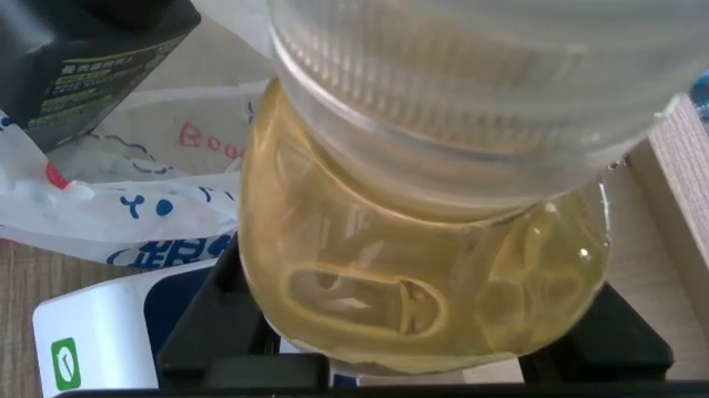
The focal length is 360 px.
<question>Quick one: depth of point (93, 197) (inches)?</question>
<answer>Along the camera's viewing axis, point (93, 197) is 3.8 in out.</answer>
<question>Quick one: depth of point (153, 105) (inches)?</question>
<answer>Along the camera's viewing axis, point (153, 105) is 8.2 in out.</answer>
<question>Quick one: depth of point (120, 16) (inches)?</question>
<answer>Along the camera's viewing axis, point (120, 16) is 4.0 in out.</answer>
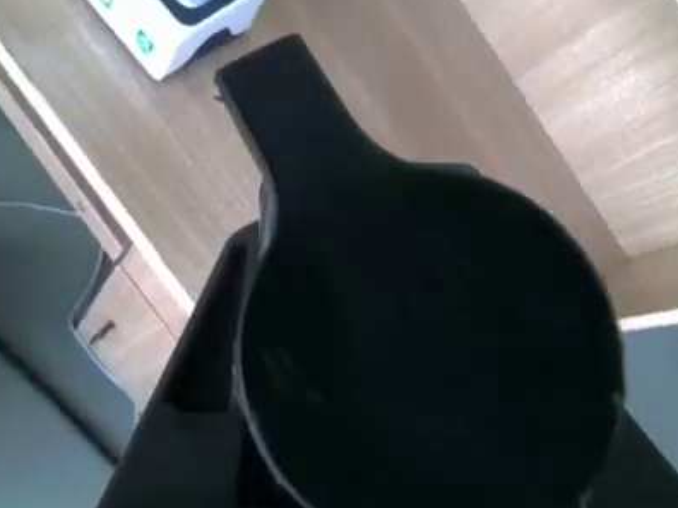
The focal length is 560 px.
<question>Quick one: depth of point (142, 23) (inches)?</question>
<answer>Along the camera's viewing axis, point (142, 23) is 15.7 in out.</answer>
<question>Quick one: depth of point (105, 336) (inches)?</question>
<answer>Along the camera's viewing axis, point (105, 336) is 26.4 in out.</answer>
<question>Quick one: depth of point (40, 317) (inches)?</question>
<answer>Along the camera's viewing axis, point (40, 317) is 38.3 in out.</answer>
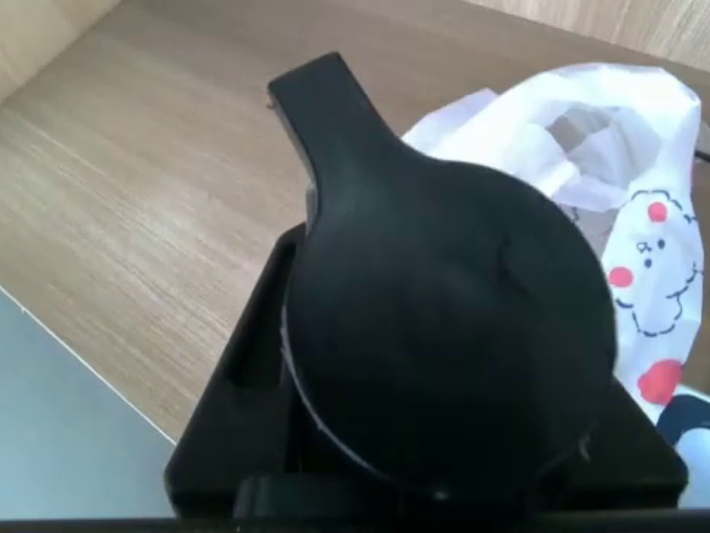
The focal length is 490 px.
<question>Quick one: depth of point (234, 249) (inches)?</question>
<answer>Along the camera's viewing axis, point (234, 249) is 15.2 in out.</answer>
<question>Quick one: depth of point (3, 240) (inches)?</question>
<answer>Along the camera's viewing axis, point (3, 240) is 16.6 in out.</answer>
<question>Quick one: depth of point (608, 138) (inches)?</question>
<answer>Along the camera's viewing axis, point (608, 138) is 11.7 in out.</answer>
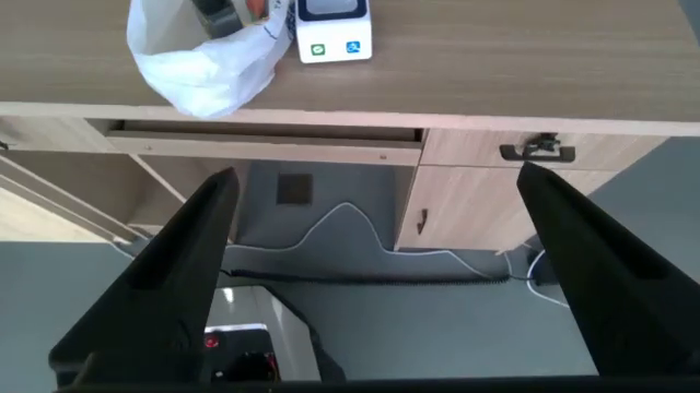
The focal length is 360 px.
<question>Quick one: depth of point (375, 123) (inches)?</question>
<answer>Along the camera's viewing axis, point (375, 123) is 17.9 in out.</answer>
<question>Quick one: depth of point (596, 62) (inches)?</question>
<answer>Along the camera's viewing axis, point (596, 62) is 18.6 in out.</answer>
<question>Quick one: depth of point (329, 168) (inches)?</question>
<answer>Along the camera's viewing axis, point (329, 168) is 47.2 in out.</answer>
